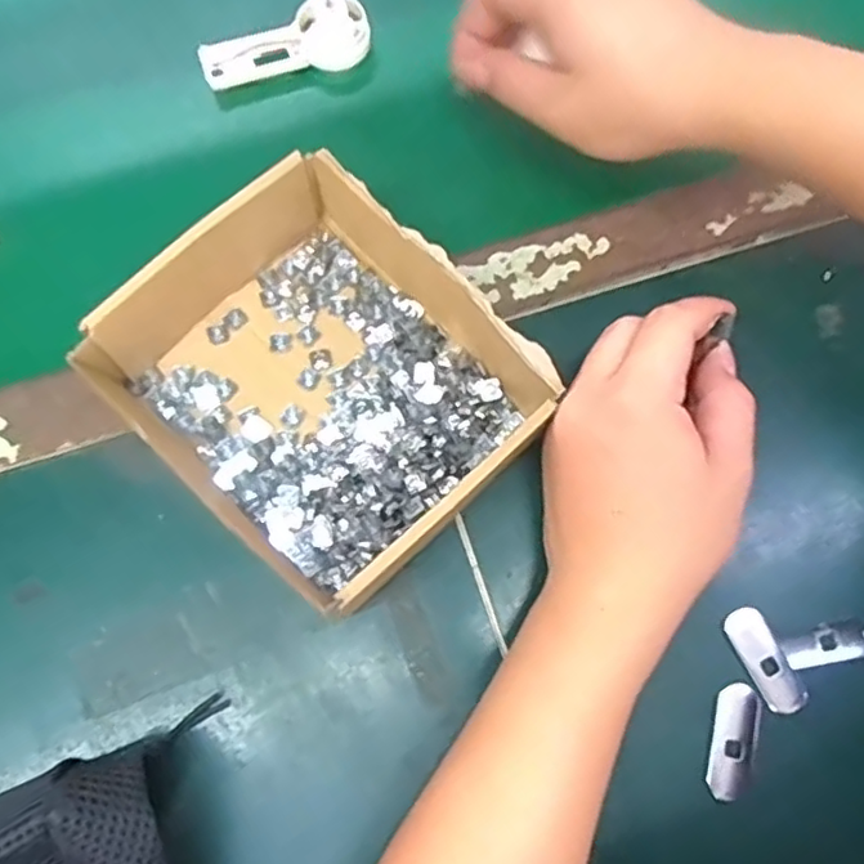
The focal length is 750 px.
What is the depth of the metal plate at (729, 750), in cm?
34.7
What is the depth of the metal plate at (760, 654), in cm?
35.0
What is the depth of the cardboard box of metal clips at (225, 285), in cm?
34.9
